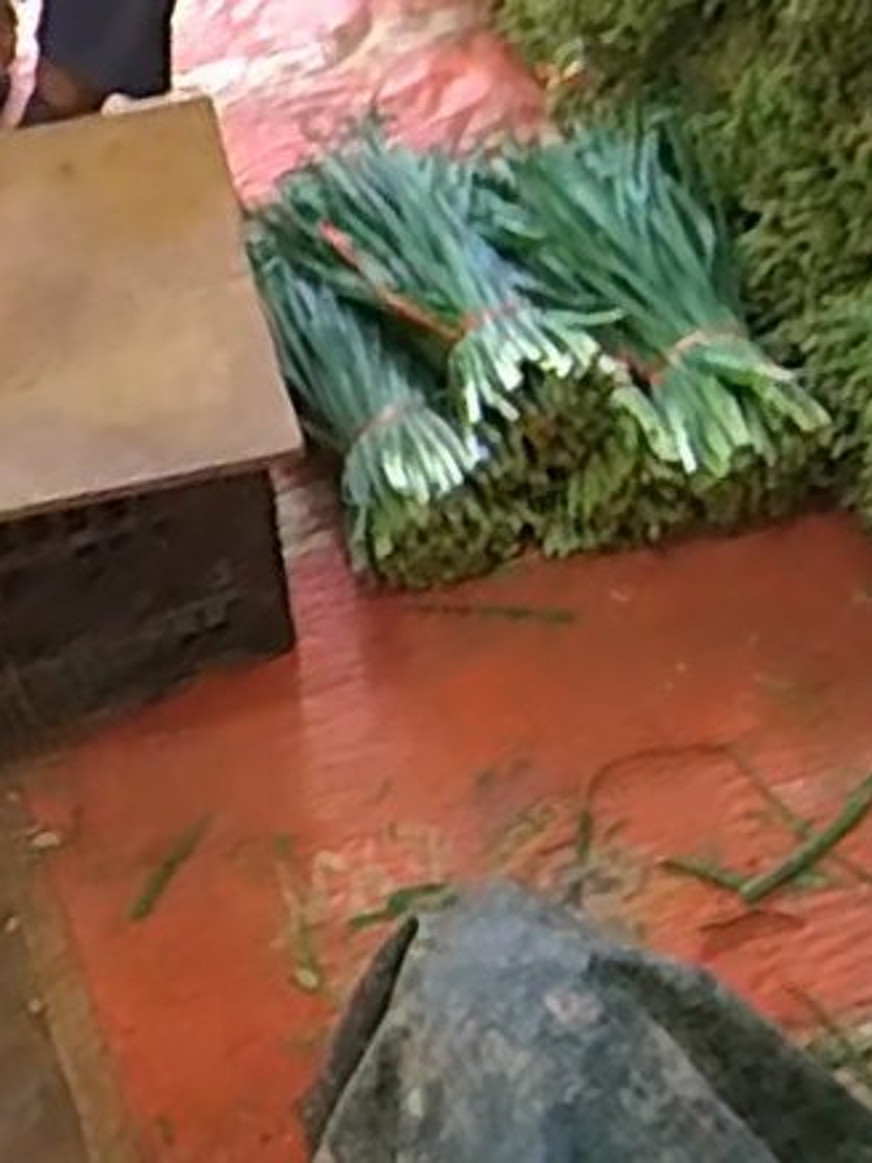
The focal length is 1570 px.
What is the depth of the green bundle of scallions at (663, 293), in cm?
126.7
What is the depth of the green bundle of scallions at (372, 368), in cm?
128.3
